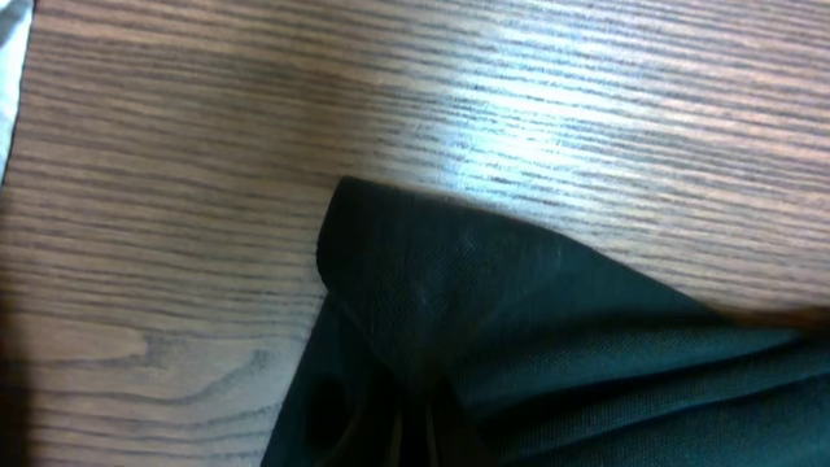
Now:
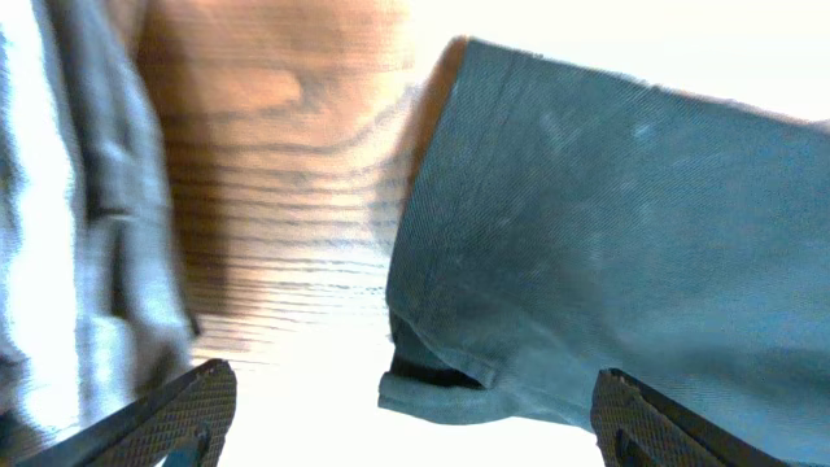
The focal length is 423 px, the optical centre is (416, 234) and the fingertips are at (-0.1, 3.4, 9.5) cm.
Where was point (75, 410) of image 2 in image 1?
out of view
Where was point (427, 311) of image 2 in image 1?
out of view
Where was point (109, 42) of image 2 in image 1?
out of view
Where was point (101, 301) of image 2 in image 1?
out of view
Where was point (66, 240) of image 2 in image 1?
out of view
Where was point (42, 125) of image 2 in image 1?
out of view
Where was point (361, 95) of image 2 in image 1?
[209, 357]
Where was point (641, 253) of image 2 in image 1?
out of view
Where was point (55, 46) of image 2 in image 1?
out of view
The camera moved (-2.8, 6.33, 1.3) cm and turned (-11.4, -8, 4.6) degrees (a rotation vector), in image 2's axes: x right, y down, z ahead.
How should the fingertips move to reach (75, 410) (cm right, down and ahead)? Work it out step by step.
Match in image 1: out of view, so can't triangulate
Estimated depth ≈ 11.8 cm
Right of the camera = (x - centre x) * depth / focal length = (75 - 416) * 11.8 / 423 = -9.5 cm
Down from the camera = (y - centre y) * depth / focal length = (410 - 234) * 11.8 / 423 = 4.9 cm
From the fingertips = (right, down, depth) - fingertips = (-9.5, 4.9, 11.8) - (-0.1, 3.4, 9.5) = (-9.4, 1.5, 2.3) cm
Between the fingers? no
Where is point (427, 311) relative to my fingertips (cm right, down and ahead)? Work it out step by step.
Match in image 1: out of view, so can't triangulate
Estimated depth ≈ 17.6 cm
Right of the camera = (x - centre x) * depth / focal length = (427 - 416) * 17.6 / 423 = 0.5 cm
Down from the camera = (y - centre y) * depth / focal length = (311 - 234) * 17.6 / 423 = 3.2 cm
From the fingertips = (right, down, depth) - fingertips = (0.5, 3.2, 17.6) - (-0.1, 3.4, 9.5) = (0.6, -0.2, 8.1) cm
Between the fingers? no
